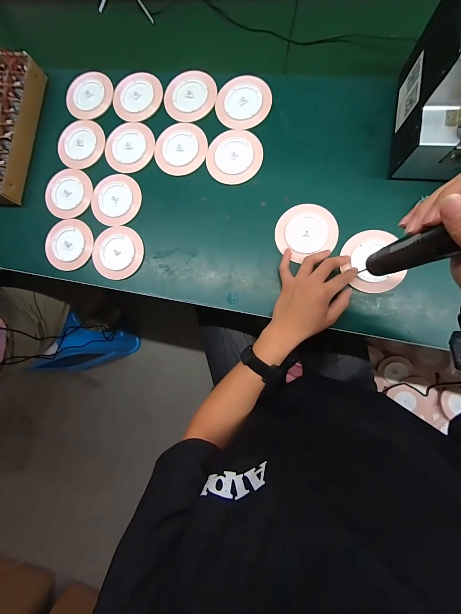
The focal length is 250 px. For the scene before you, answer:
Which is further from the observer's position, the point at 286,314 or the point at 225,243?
the point at 225,243

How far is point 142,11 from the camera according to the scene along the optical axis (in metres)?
0.53

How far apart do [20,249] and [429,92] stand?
0.73 m

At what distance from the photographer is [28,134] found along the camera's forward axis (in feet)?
1.62

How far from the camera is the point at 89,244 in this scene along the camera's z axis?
477 mm

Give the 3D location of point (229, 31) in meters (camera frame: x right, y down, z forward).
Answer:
(-0.005, -0.554, 0.512)

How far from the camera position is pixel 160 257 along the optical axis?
464 millimetres

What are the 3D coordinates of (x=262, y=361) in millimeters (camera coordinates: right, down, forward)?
(48, 86, 393)

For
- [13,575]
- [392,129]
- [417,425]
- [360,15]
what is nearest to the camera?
[417,425]

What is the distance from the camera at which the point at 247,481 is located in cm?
26.0

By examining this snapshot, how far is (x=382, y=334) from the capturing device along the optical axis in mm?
413

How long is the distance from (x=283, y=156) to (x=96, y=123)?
381 millimetres

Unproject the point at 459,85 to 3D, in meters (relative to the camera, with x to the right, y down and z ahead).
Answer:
(0.283, -0.274, 0.330)

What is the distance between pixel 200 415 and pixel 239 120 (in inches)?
20.82

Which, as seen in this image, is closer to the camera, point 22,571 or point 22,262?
point 22,262

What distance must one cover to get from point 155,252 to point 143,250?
0.02 metres

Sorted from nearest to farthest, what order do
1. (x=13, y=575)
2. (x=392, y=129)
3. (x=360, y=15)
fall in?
1. (x=392, y=129)
2. (x=360, y=15)
3. (x=13, y=575)

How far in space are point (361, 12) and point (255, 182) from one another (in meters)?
0.37

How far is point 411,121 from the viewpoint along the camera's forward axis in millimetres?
381

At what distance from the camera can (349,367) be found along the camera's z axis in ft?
1.89

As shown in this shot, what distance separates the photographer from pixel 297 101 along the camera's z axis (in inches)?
18.14

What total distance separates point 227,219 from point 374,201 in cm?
24.3

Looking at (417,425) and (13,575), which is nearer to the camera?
(417,425)
